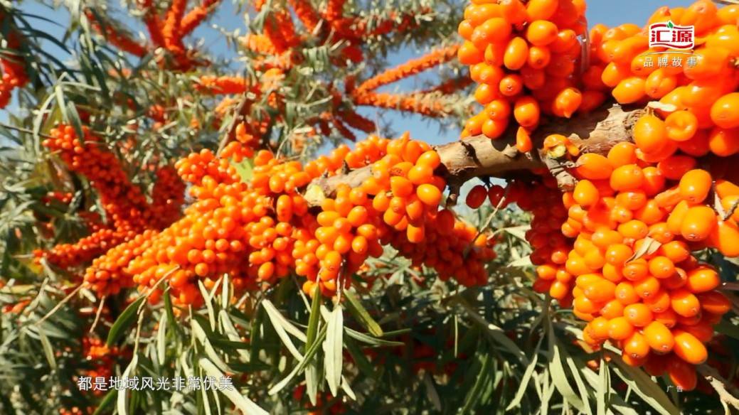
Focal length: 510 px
| greater camera distance (the berry-laden branch located at (506, 153), the dense berry bunch located at (295, 232)) | the dense berry bunch |
| width of the dense berry bunch located at (295, 232) | 5.6 centimeters |
| gripper opening for the berry-laden branch located at (506, 153) | 1.2 centimeters |
| camera range to the narrow green leaf located at (308, 343) | 19.3 centimeters |
